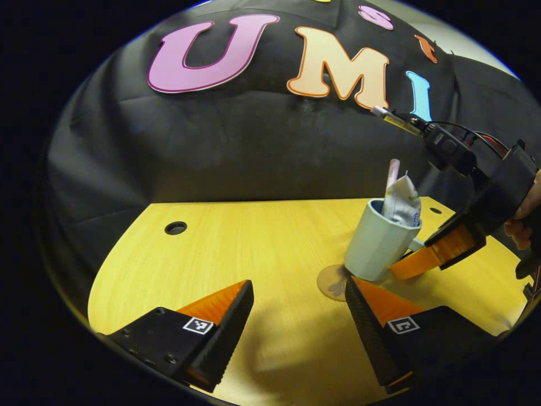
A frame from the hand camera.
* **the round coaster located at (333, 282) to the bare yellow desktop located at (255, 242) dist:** 16.0 cm.
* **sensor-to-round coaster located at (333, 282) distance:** 23.3 cm.
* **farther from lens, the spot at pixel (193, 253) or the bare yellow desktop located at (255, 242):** The bare yellow desktop located at (255, 242).
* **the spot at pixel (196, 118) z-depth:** 35.9 cm.
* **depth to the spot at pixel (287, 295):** 21.5 cm.
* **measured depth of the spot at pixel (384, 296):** 9.1 cm.
